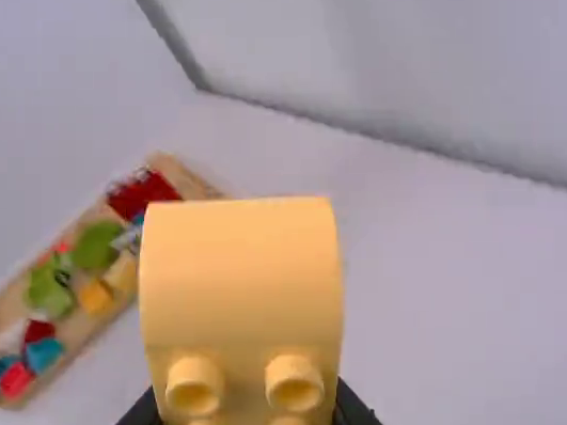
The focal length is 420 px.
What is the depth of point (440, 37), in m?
0.343
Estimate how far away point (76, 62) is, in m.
0.708
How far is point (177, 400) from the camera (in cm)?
6.6
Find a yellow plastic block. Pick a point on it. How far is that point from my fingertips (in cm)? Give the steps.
Where the fingertips would meet: at (251, 400), depth ~ 9.5 cm
Yellow plastic block: at (240, 277), depth ~ 6.5 cm
Forward = object depth - fingertip depth = 6.5 - 9.5 = -3.0 cm
Right of the fingertips ~ -0.2 cm
Down from the fingertips ~ -3.0 cm
Distance = sqrt(forward**2 + right**2 + down**2) = sqrt((-3.0)**2 + (-0.2)**2 + (-3.0)**2) = 4.2 cm
